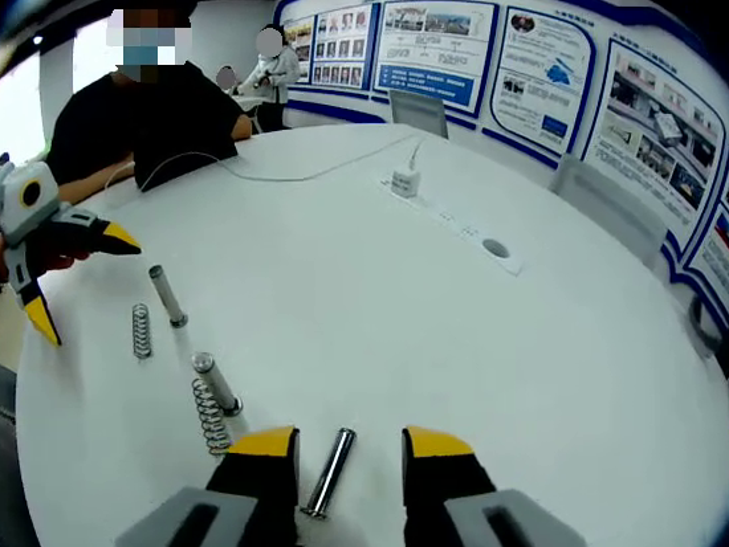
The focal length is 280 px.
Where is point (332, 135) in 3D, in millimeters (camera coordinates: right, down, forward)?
(-85, -383, 706)

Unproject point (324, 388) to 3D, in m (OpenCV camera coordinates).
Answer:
(-0.027, 0.077, 0.175)

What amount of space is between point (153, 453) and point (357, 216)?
13.13 inches

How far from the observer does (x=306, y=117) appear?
128.65 inches

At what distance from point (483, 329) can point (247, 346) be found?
0.20 meters

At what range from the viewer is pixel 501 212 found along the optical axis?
457 millimetres

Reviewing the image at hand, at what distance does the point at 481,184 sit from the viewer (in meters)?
0.56

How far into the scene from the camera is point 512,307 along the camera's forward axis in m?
0.26

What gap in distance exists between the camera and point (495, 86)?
1534mm

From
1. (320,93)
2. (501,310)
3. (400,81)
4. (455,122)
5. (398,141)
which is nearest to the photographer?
(501,310)

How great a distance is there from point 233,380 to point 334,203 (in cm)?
27.7

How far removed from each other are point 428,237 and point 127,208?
483 mm

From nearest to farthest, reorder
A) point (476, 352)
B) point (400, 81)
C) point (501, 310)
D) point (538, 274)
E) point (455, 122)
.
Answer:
point (476, 352), point (501, 310), point (538, 274), point (455, 122), point (400, 81)

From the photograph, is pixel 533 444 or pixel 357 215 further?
pixel 357 215

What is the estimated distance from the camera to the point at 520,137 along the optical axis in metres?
1.59

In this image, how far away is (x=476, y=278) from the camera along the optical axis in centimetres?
29.3

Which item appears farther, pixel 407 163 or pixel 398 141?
pixel 398 141

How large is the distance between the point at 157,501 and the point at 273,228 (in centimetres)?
29.6

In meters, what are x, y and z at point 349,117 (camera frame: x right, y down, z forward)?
(-0.149, -1.742, 2.762)

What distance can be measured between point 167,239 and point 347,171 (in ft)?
1.07

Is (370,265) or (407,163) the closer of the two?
(370,265)

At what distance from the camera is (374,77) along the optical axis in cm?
228.6

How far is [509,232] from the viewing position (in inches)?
15.78
